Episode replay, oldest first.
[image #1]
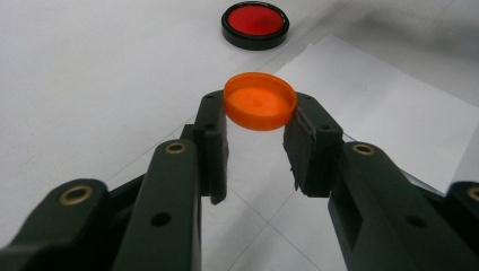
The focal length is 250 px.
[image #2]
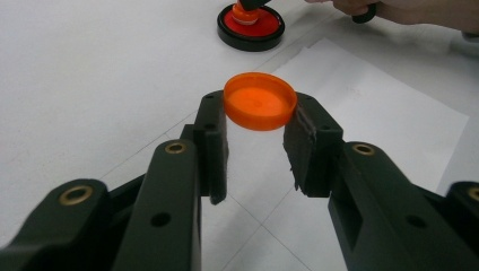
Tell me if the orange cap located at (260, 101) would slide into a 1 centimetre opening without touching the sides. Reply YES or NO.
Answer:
NO
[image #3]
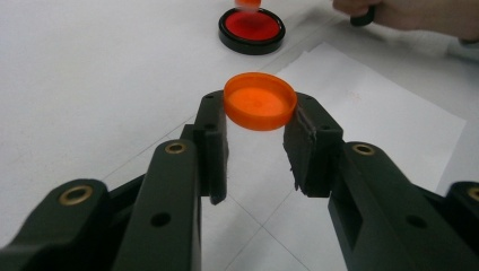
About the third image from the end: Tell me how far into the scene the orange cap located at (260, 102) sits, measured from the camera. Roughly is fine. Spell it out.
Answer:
eleven centimetres
